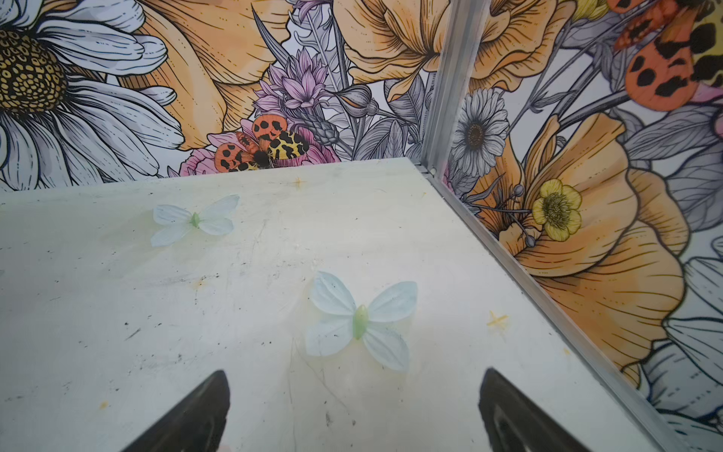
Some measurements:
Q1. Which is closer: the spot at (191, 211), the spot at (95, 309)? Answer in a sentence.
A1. It looks like the spot at (95, 309) is nearer.

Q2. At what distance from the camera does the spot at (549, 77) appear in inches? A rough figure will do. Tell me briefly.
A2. 11 inches, roughly.

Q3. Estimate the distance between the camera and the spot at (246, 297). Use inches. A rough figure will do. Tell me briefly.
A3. 9 inches.

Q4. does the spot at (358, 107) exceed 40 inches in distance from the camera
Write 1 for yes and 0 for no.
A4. 0

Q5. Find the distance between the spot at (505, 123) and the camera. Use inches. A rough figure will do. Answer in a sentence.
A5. The camera is 13 inches from the spot at (505, 123).

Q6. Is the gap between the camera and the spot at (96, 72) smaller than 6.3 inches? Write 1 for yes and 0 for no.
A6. 0

